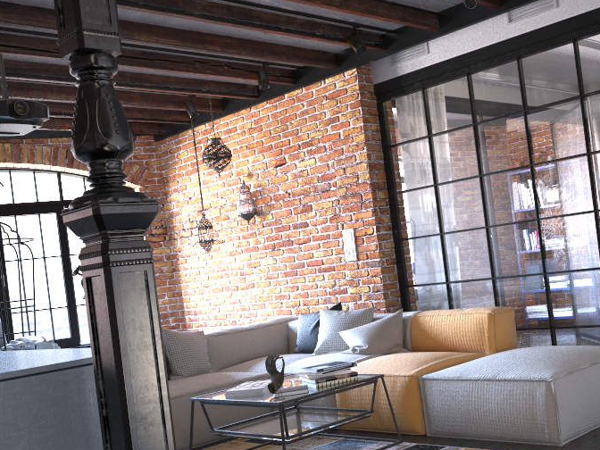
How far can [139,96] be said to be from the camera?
22.8 ft

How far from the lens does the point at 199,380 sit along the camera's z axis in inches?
208

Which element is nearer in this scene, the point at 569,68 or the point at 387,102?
the point at 569,68

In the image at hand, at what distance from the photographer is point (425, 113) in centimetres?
602

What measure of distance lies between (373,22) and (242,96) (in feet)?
5.58

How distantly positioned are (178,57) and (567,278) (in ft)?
10.6

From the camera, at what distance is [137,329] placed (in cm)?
218

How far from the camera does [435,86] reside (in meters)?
5.96

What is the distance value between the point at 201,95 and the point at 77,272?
6.26 feet

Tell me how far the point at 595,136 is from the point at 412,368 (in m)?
1.92

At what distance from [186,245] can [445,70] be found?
11.4 feet

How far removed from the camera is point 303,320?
622 cm

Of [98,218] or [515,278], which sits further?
[515,278]

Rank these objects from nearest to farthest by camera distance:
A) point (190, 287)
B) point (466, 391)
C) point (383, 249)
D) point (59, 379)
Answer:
1. point (59, 379)
2. point (466, 391)
3. point (383, 249)
4. point (190, 287)

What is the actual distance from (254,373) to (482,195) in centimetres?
207

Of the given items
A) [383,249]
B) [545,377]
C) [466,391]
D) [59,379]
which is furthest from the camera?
[383,249]

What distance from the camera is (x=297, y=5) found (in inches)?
204

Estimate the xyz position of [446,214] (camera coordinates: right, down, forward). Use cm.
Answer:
(111, -8, 592)

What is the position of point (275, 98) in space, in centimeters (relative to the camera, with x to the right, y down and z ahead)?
(-21, -110, 702)

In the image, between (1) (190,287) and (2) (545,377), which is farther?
(1) (190,287)

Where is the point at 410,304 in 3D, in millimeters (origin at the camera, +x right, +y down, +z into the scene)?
(877, 628, 6235)

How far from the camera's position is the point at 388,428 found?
15.2 feet

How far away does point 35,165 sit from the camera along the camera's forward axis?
7998mm
